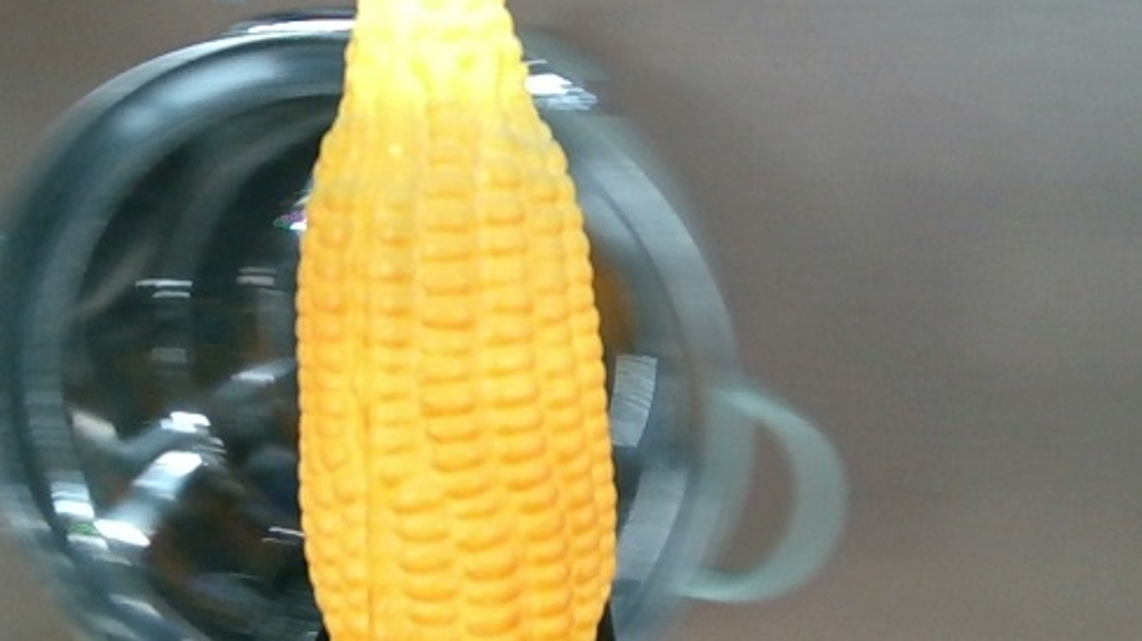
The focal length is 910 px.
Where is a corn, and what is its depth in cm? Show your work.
Pixel: (450, 361)
Edges: (300, 389), (601, 371)
Apparent span = sqrt((601 - 300)**2 + (389 - 371)**2) = 302 px
Actual span ~ 4.3 cm
Distance = focal length * actual span / apparent span = 910 * 4.3 / 302 = 13.0 cm
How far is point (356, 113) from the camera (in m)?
0.126
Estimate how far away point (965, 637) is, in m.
0.406
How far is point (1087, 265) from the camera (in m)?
0.362
